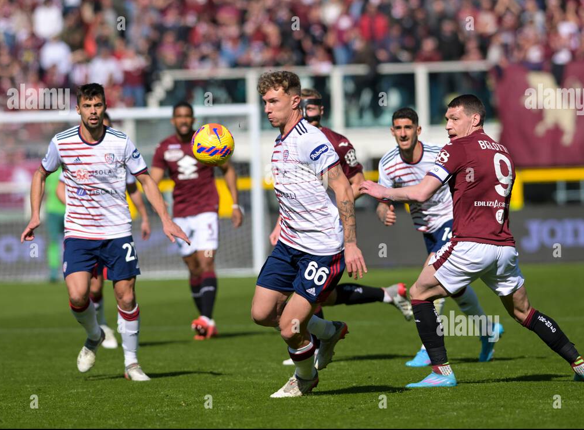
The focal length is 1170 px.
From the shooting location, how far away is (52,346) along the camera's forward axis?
13026 millimetres

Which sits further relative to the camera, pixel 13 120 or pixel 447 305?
pixel 13 120

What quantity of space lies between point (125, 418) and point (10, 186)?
49.6ft

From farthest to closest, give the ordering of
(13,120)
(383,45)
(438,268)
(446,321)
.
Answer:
(383,45), (13,120), (446,321), (438,268)

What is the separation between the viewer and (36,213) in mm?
10032

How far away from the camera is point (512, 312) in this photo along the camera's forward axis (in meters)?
8.98

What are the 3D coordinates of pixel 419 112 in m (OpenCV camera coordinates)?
(2.72, -2.19, 24.86)

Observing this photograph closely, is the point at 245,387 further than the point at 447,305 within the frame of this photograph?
No

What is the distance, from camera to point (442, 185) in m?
8.55

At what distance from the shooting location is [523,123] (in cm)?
2478

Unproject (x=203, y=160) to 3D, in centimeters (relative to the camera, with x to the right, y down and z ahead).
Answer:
(-68, -42, 903)

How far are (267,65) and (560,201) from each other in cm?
689

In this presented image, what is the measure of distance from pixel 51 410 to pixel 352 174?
4.07 m

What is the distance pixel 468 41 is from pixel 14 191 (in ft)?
33.4

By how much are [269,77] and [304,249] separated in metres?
1.27

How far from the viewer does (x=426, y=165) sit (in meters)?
11.2

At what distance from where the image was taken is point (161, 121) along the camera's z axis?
72.6 feet

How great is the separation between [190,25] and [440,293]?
18.8m

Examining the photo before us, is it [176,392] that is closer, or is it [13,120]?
[176,392]

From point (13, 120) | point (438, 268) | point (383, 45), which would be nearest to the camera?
point (438, 268)

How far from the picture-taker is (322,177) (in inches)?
330

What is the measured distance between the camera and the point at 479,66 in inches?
974

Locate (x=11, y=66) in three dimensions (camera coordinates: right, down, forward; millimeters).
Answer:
(-6242, -3308, 25990)
